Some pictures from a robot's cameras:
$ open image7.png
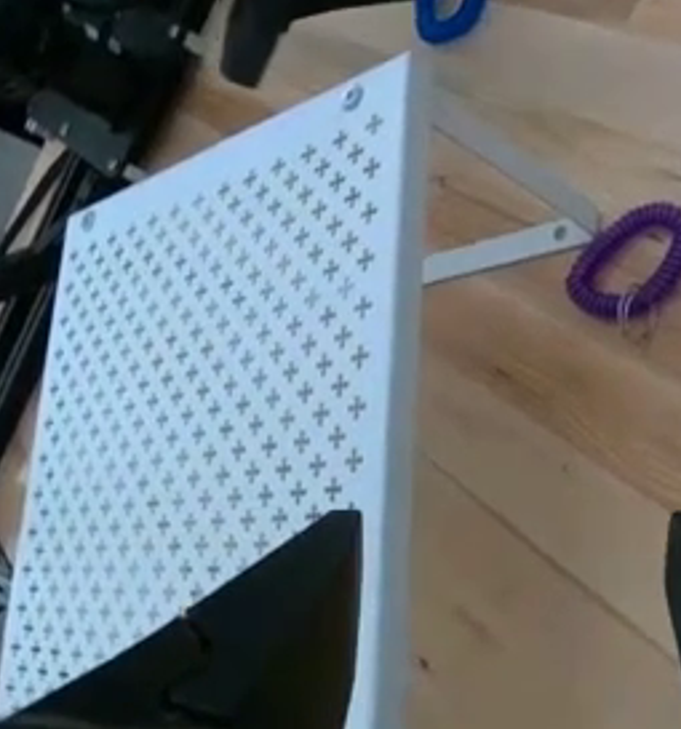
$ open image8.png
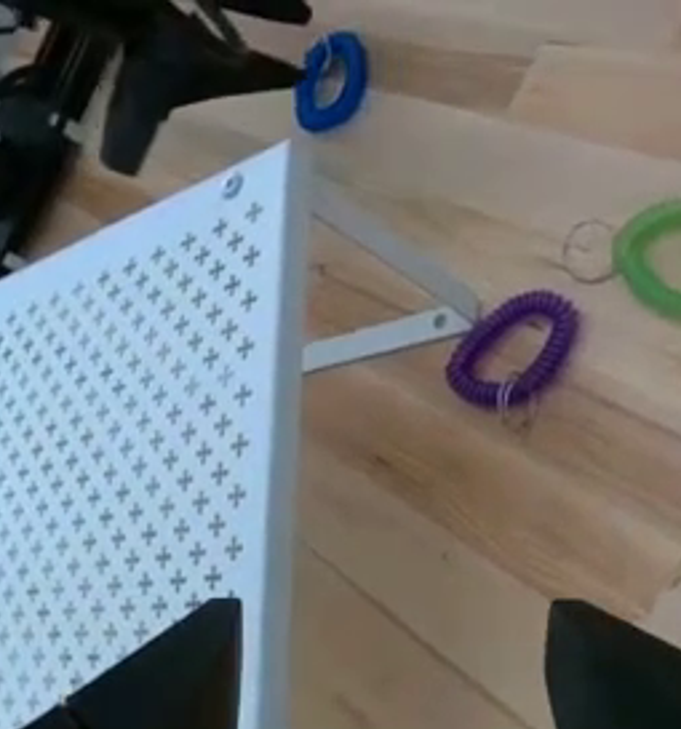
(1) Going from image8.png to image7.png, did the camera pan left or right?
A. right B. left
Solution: B
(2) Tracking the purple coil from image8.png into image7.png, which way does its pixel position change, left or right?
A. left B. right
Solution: B
